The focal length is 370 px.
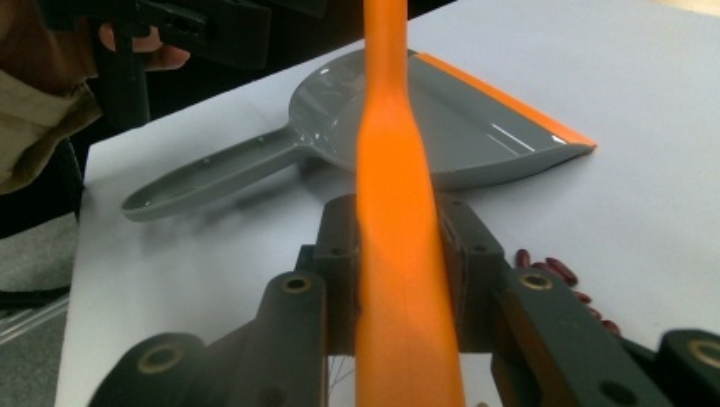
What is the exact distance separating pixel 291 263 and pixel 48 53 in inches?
6.56

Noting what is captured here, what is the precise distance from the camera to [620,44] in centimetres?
28.5

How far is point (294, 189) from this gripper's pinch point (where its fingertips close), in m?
0.137

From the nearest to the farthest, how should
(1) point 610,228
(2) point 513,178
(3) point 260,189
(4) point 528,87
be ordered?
1. (1) point 610,228
2. (2) point 513,178
3. (3) point 260,189
4. (4) point 528,87

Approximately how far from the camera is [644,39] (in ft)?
0.931

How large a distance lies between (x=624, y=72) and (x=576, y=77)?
0.101 ft

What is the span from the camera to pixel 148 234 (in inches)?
9.23

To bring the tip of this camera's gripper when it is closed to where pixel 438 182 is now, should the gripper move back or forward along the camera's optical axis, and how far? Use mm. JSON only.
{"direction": "forward", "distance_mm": 79}

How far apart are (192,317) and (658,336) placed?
0.203 metres

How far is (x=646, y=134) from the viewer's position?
21.4 centimetres

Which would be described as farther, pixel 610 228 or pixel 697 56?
pixel 697 56

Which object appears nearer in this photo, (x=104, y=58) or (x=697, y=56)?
(x=104, y=58)

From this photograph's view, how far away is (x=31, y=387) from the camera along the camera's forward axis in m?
0.984

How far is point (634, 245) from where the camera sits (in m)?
0.167

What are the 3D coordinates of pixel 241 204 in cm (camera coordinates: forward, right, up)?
(23.8, -7.6, -0.1)

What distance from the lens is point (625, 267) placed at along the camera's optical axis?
0.160 metres

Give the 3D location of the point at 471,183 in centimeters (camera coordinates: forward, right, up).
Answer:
(19.9, 6.0, 1.0)

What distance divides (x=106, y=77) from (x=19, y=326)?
133.2cm

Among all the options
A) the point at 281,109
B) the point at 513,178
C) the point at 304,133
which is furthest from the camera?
the point at 281,109

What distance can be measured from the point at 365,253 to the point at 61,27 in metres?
0.130

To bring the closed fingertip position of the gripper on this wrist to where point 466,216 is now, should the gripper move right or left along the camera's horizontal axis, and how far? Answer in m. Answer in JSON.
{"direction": "right", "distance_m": 0.017}

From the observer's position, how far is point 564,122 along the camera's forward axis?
0.235 meters

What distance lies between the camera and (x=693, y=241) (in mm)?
162

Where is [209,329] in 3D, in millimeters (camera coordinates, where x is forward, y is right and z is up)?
(178, -73, -62)

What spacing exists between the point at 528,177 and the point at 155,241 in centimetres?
22.7

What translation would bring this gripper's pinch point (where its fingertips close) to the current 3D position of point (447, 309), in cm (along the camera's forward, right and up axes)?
(-3.6, 0.9, -1.6)

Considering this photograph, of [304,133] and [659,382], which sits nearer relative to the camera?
[659,382]
